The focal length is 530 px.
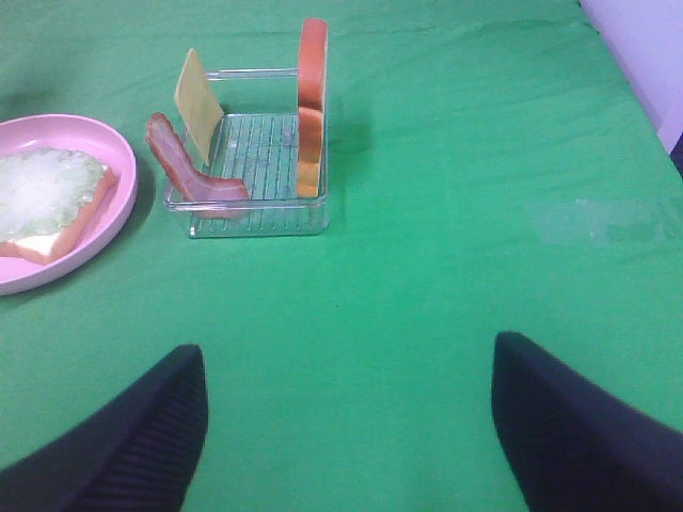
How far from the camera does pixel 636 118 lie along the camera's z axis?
1.836 feet

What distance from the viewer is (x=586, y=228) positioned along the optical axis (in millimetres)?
463

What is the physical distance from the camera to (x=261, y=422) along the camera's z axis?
0.359m

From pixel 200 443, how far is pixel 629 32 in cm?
70.8

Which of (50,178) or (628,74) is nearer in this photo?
(50,178)

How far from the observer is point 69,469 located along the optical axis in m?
0.071

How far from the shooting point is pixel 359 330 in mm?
403

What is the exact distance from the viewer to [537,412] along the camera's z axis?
9.8cm

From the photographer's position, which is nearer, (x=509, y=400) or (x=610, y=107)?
(x=509, y=400)

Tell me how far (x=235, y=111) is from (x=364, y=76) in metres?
0.156

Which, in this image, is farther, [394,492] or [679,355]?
[679,355]

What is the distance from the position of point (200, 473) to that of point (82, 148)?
34.7 cm

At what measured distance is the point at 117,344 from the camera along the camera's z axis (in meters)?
0.401

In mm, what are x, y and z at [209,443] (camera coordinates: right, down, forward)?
(-86, 135, 351)

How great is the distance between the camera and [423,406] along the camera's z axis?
36.3cm

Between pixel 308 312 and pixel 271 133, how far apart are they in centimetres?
22.4

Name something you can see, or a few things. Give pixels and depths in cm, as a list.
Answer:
- plate [117,161]: 51.3 cm

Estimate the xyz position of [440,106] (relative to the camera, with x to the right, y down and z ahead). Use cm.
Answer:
(10.8, -14.2, 58.1)
